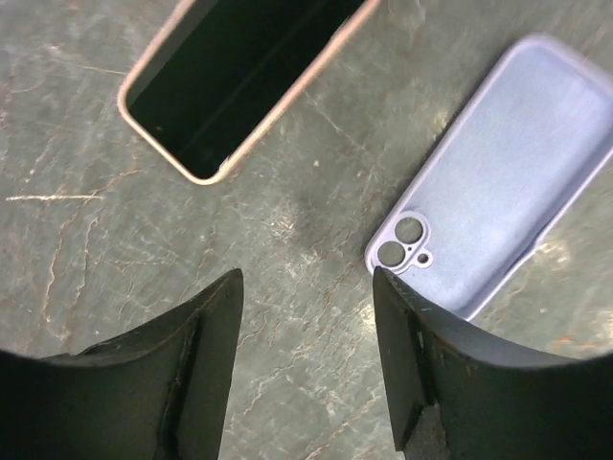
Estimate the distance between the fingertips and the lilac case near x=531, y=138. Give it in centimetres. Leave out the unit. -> 15.2
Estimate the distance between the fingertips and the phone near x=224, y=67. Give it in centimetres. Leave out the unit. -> 12.9
